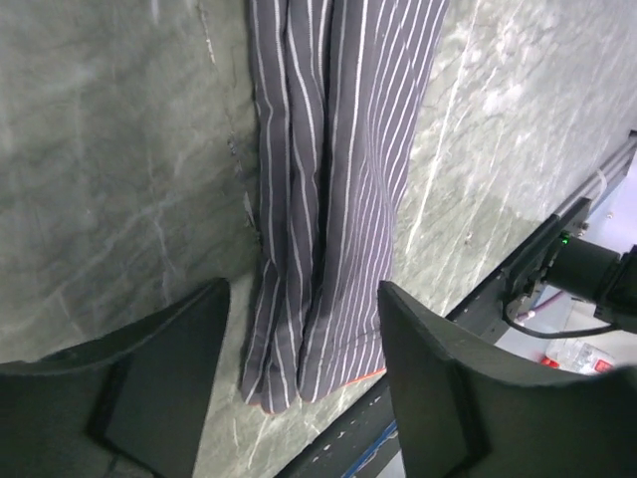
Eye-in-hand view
Is the spot at (281,99) farther from the camera than the spot at (415,167)? Answer yes or no.
Answer: No.
Can you tell how far the spot at (305,31) is from the camera, in inches?
Answer: 4.6
From the camera, how far is the spot at (397,144), in inches?
Answer: 6.8
